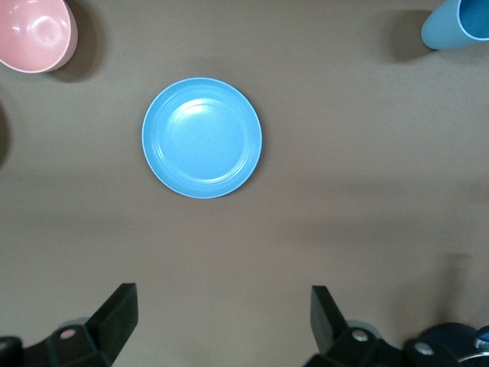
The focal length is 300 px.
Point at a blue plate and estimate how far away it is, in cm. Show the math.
Location: (202, 138)
Edge pixels: (141, 138), (262, 138)
Apparent size = 262 - 141 = 121 px
Physical size ≈ 20.2 cm
Depth = focal length × physical size / apparent size = 300 × 20.2 / 121 = 50.1 cm
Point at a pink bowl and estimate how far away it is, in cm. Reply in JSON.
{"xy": [34, 32], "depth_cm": 46.7}
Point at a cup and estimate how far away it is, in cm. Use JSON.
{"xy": [458, 23], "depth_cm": 38.7}
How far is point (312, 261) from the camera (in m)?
0.559
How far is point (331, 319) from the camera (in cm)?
11.6
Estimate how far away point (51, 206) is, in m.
0.545
